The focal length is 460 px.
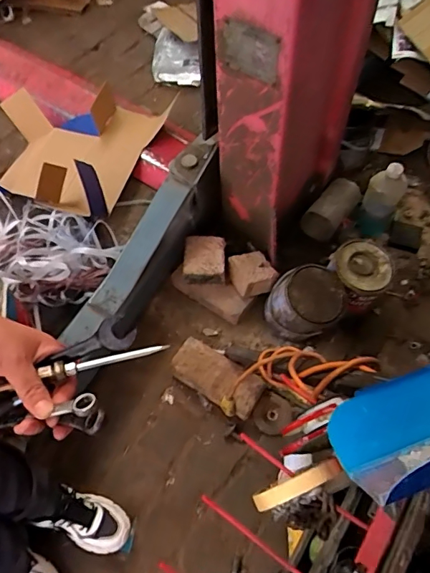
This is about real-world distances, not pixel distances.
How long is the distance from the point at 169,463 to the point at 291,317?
0.46 metres

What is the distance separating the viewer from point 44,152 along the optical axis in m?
1.59

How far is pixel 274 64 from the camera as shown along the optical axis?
2.641 ft

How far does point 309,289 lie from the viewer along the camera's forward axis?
1.10 m

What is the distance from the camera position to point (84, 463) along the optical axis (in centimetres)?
110.9

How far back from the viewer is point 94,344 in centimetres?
42.2

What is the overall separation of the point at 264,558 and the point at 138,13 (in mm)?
2181

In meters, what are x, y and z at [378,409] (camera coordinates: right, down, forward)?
(0.110, 0.083, 0.307)

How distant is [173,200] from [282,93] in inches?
16.56

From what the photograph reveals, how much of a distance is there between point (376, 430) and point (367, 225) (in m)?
1.07

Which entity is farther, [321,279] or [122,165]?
[122,165]

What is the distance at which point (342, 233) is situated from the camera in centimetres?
125.4

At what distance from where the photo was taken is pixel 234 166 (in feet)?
3.63

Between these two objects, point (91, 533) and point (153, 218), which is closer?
point (91, 533)

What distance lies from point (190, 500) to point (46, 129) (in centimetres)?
126.9

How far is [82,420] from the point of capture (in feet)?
1.26

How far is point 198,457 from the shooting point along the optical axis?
109.6 centimetres

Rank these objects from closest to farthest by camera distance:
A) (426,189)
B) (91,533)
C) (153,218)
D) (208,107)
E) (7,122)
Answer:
(91,533) → (208,107) → (153,218) → (426,189) → (7,122)

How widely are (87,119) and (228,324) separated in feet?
2.85

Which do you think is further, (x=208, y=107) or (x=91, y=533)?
(x=208, y=107)

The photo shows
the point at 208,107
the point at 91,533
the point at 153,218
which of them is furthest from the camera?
the point at 153,218

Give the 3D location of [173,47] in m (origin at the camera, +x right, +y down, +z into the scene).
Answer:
(-0.164, -0.935, 1.792)

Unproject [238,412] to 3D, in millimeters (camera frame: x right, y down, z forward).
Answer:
(56, 303, 1096)
